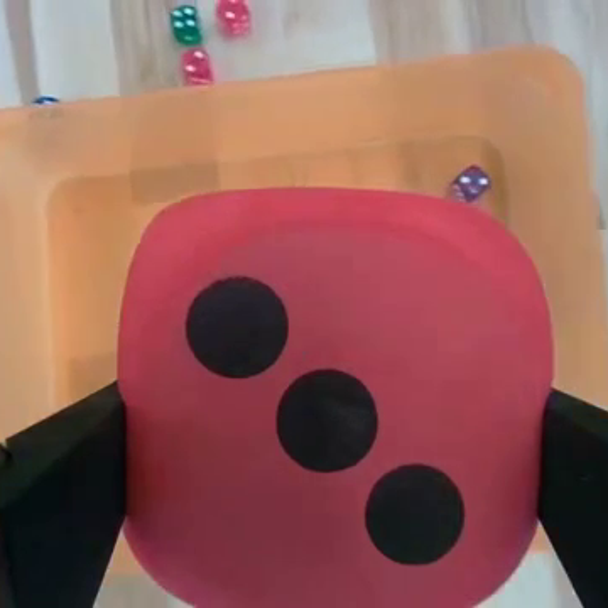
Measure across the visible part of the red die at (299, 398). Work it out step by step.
True size ≈ 7.1 cm
Endpoints: (124, 398), (544, 398)
Apparent size = 544 - 124 = 420 px
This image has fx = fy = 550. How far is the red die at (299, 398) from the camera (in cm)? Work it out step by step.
Depth = focal length × true size / apparent size = 550 × 7.1 / 420 = 9.3 cm
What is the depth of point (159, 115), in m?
0.236
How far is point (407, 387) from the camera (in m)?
0.091
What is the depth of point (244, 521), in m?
0.092
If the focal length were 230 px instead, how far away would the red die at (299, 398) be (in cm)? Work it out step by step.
Depth = focal length × true size / apparent size = 230 × 7.1 / 420 = 3.9 cm
